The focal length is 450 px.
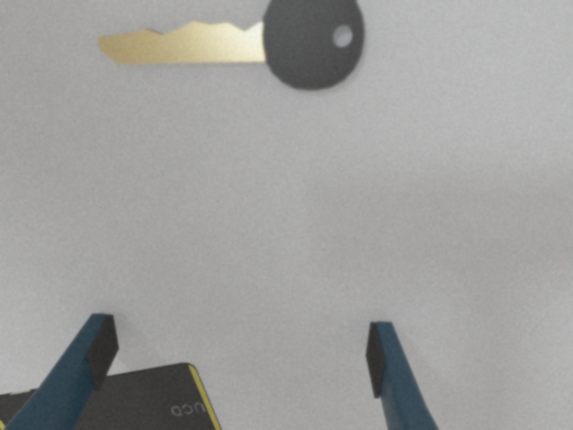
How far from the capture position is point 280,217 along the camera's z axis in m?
0.106

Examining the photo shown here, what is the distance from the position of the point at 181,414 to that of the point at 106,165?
0.256 feet

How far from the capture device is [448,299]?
11.6cm

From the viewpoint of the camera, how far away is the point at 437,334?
0.399 feet

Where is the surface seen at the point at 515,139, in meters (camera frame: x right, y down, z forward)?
(0.050, -0.016, 0.098)

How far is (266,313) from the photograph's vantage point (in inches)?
4.65

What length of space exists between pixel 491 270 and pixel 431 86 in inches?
1.95

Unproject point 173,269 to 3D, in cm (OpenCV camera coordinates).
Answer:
(-2.8, 1.3, 11.2)

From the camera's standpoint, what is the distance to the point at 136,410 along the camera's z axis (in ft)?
0.435

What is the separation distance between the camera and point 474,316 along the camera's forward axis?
11.9 centimetres

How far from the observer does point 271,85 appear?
0.304ft

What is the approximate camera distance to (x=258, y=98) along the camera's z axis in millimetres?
94
